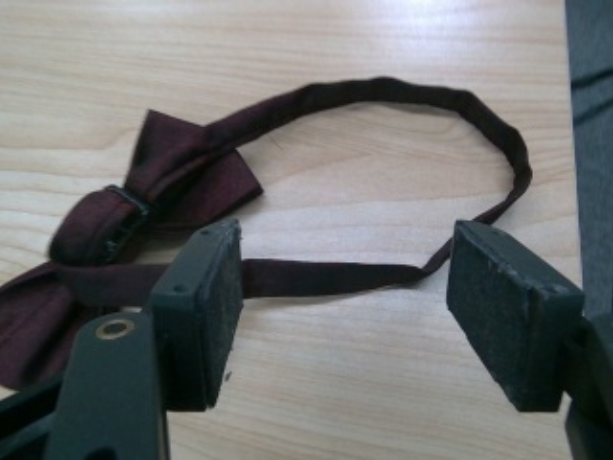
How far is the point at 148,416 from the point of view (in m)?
0.052

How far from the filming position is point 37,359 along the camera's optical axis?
0.150 meters

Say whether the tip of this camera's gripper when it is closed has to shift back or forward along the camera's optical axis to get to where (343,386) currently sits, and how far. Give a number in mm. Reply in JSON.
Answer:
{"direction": "forward", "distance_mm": 38}

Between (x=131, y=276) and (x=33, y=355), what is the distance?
44 millimetres

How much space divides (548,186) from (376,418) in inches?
4.65

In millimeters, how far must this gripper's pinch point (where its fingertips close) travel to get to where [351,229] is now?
61

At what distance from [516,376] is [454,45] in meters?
0.178

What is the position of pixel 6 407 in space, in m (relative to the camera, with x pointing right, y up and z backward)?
(-0.045, -0.027, -0.063)

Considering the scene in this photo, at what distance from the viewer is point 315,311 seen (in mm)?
161

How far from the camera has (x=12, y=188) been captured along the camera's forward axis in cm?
18.9

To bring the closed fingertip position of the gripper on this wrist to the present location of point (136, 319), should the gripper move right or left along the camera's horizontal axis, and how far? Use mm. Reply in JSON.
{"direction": "left", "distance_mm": 39}

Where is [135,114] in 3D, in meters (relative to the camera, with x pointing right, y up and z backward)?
(-0.082, 0.055, -0.199)

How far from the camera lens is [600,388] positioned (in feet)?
0.197

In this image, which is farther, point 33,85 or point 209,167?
point 33,85

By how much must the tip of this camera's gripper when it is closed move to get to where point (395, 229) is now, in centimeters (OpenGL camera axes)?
(2.6, 0.7, -5.9)

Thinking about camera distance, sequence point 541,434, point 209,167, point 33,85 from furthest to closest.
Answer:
point 33,85
point 209,167
point 541,434

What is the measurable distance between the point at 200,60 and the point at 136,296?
0.408ft

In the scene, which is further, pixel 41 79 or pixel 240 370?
pixel 41 79

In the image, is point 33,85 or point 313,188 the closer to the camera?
point 313,188

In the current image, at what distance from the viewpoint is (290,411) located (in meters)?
0.149

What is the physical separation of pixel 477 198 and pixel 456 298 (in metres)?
0.088

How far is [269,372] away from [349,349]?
3.1 centimetres

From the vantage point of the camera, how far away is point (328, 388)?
0.151 metres

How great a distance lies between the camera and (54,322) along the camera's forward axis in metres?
0.151

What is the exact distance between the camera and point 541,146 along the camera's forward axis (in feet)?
0.591

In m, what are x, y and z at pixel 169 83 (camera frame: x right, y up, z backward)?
(-0.067, 0.072, -0.205)

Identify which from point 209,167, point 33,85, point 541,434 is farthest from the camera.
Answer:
point 33,85
